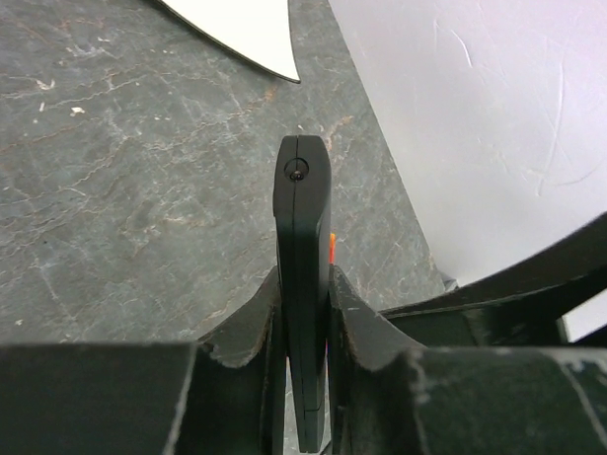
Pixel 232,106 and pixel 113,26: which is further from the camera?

pixel 232,106

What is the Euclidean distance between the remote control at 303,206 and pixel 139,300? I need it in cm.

roughly 23.8 centimeters

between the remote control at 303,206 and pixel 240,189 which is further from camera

pixel 240,189

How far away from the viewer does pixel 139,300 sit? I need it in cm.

roughly 28.3 centimeters

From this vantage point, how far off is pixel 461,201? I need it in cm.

roughly 66.6 centimeters

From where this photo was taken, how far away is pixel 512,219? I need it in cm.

roughly 63.2 centimeters

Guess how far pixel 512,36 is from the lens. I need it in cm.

roughly 56.4 centimeters

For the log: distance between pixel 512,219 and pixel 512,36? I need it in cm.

roughly 28.4 centimeters

